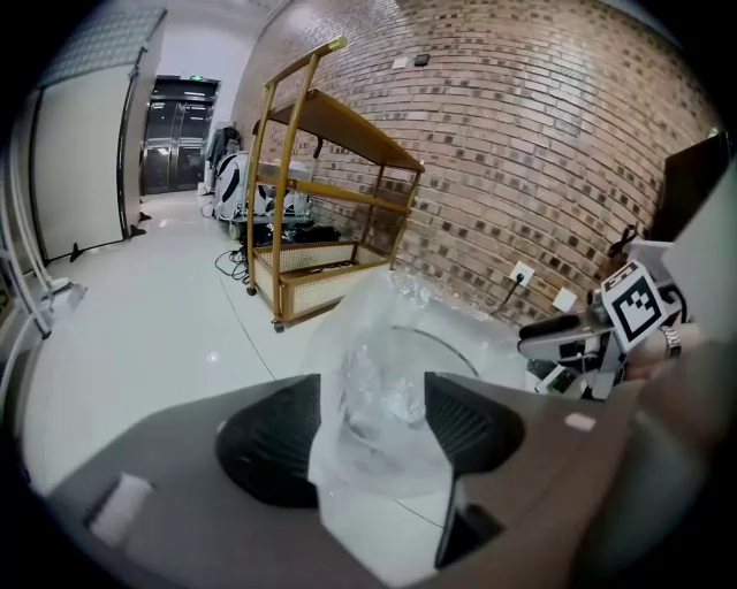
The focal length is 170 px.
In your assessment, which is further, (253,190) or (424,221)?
(424,221)

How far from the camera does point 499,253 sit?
67.7 centimetres

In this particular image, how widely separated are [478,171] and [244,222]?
133.3 centimetres

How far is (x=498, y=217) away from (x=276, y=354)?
999mm

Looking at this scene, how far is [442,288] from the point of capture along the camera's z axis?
879mm

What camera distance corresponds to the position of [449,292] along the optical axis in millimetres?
863

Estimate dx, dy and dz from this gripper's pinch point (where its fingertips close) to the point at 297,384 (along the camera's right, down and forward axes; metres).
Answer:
(-0.042, -0.011, -0.040)

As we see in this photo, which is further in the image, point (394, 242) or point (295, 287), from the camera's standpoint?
point (394, 242)

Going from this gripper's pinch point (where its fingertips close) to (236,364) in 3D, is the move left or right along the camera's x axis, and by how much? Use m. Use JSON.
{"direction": "left", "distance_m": 0.383}

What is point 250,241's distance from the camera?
0.53 m

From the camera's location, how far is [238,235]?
0.96 meters

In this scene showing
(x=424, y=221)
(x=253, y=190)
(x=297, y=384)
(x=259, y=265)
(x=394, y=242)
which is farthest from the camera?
(x=394, y=242)

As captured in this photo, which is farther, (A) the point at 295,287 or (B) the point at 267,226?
(B) the point at 267,226

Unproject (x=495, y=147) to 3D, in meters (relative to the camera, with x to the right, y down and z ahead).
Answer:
(0.547, -0.642, 0.545)

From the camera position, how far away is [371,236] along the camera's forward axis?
1064 mm

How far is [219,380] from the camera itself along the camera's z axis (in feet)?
1.09

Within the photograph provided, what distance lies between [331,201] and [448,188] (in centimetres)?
83.7

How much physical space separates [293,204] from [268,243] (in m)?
0.48

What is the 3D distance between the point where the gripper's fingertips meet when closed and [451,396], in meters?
0.05

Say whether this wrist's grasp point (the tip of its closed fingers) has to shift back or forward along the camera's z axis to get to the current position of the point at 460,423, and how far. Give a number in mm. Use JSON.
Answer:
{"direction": "back", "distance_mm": 49}

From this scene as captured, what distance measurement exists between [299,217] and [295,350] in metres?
1.15

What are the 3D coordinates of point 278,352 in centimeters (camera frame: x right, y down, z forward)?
(-28.4, 18.4, 47.0)

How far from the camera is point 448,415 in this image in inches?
2.71

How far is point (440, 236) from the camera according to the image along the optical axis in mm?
820

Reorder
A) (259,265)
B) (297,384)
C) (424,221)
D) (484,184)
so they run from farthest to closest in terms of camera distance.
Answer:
1. (424,221)
2. (484,184)
3. (259,265)
4. (297,384)

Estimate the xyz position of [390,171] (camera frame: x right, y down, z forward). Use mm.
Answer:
(102, -681, 874)

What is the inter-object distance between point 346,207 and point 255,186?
2.430ft
